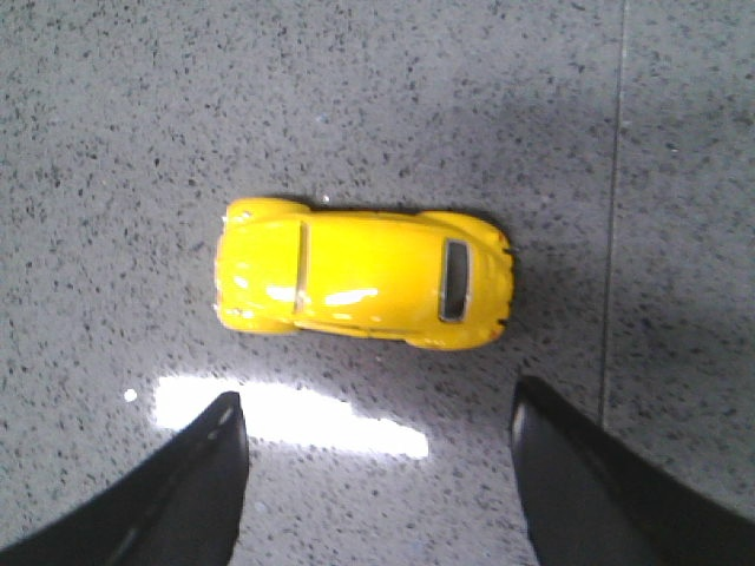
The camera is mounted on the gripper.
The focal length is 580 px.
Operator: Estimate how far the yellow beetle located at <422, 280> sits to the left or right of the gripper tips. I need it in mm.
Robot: I'd say 12 millimeters to the right.
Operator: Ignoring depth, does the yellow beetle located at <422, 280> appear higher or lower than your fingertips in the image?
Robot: The yellow beetle located at <422, 280> is higher in the image.
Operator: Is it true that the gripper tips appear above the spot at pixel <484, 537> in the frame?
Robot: Yes.
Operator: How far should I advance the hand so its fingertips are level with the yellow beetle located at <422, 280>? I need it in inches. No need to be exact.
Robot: Approx. 3 inches.
